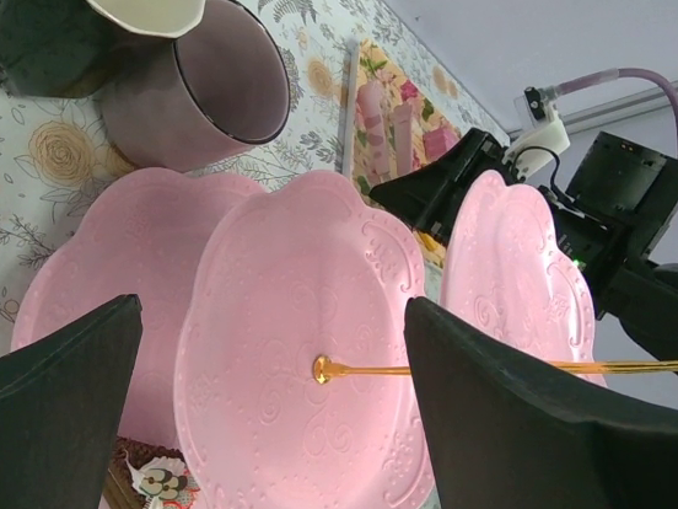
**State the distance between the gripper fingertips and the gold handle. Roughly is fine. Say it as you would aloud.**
one hundred twenty-seven millimetres

